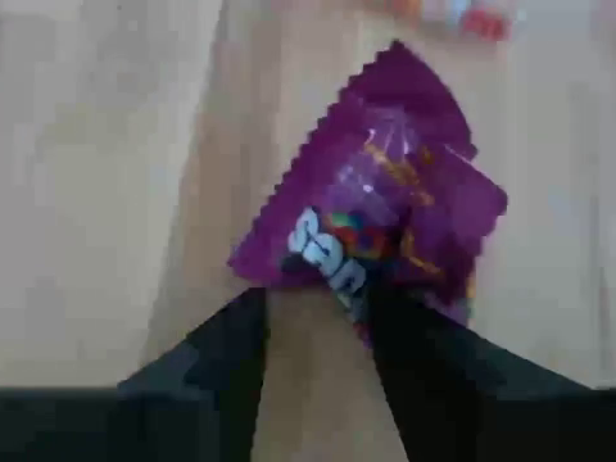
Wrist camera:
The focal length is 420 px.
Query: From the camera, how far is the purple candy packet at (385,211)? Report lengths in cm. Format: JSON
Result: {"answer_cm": 9.2}
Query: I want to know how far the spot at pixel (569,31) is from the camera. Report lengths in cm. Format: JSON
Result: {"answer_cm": 12.0}
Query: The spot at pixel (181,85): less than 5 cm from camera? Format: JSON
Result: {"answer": false}
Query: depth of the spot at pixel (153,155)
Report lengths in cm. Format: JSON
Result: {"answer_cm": 10.5}
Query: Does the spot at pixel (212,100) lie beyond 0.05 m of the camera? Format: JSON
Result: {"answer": true}
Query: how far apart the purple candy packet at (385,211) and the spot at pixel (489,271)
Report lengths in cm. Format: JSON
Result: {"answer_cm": 3.3}
